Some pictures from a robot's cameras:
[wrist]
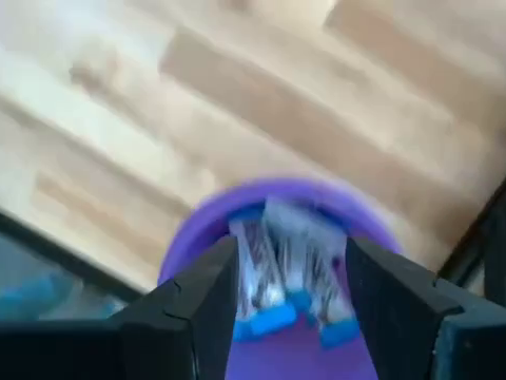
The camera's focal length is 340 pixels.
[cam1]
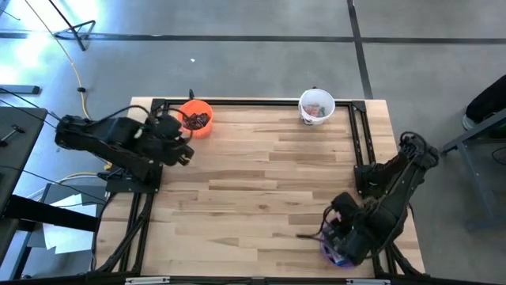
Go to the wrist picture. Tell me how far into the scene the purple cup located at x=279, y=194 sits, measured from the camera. Approximately 7.4 inches
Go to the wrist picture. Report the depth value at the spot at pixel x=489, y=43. Approximately 10.7 inches
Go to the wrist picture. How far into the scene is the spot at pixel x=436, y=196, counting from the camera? Approximately 11.7 inches
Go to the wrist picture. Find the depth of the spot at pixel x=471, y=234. Approximately 11.5 inches
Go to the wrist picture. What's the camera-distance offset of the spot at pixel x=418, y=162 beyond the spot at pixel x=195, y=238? Approximately 3.7 inches
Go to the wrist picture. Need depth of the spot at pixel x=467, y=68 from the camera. Approximately 10.9 inches
